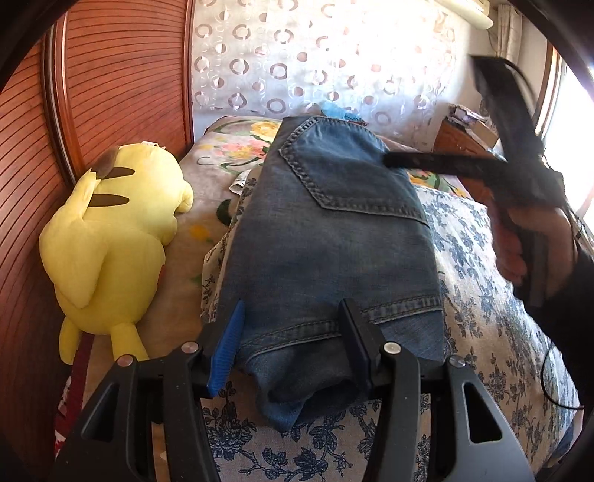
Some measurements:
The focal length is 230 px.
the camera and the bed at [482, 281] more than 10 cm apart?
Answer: Yep
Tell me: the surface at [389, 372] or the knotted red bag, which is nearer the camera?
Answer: No knotted red bag visible
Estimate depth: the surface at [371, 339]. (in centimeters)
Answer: Around 7.9 cm
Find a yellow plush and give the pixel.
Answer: [111, 237]
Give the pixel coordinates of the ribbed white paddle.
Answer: Not found
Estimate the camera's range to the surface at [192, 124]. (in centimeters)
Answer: Around 90.9 cm
